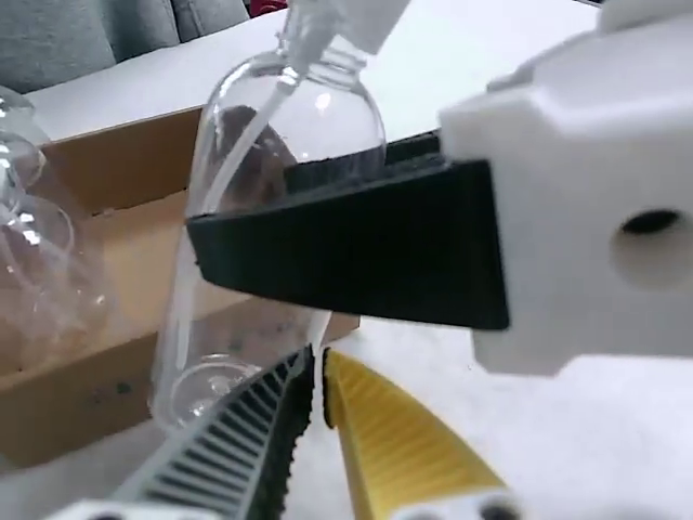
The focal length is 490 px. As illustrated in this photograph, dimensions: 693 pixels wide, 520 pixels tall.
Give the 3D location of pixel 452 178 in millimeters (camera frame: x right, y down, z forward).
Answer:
(14, -11, 64)

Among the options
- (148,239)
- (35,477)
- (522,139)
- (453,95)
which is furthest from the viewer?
(453,95)

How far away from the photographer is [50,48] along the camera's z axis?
0.39m

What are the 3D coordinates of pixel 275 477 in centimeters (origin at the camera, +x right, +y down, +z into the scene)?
(-1.3, 4.0, 9.0)

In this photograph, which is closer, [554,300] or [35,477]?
[554,300]

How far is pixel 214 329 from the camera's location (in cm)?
13.2

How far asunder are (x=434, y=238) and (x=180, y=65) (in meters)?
0.45

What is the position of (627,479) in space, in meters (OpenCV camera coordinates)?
(0.109, 0.085, 0.190)

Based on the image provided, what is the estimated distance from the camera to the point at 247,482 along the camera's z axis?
8.1 centimetres

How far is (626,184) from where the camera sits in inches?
2.25

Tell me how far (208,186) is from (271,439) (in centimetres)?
5.8

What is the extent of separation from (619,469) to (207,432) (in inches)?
6.89

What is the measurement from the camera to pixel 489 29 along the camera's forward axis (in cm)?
49.4

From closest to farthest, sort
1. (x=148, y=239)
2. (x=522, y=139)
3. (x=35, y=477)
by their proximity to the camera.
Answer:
1. (x=522, y=139)
2. (x=35, y=477)
3. (x=148, y=239)

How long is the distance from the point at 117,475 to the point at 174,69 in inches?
14.44

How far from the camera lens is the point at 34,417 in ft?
0.58

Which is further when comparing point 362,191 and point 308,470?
point 308,470

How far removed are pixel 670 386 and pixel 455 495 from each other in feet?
0.62

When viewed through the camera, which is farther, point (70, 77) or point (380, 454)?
point (70, 77)

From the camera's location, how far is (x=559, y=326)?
0.217ft

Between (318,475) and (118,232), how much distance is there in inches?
7.39

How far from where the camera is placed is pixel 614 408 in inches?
8.32

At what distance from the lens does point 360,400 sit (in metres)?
0.11
